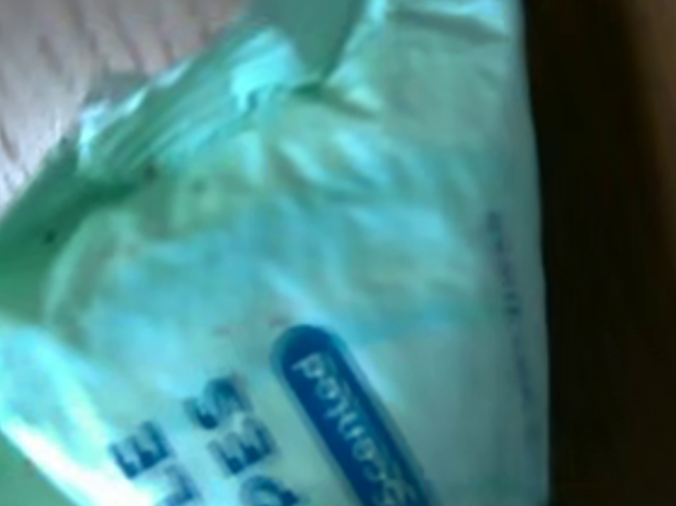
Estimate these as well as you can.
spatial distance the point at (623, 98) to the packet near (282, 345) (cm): 5
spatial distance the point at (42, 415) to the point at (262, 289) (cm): 2
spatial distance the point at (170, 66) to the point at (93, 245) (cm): 3
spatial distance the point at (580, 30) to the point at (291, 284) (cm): 5
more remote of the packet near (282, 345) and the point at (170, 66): point at (170, 66)
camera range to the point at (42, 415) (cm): 7
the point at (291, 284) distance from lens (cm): 7
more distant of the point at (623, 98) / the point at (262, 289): point at (623, 98)
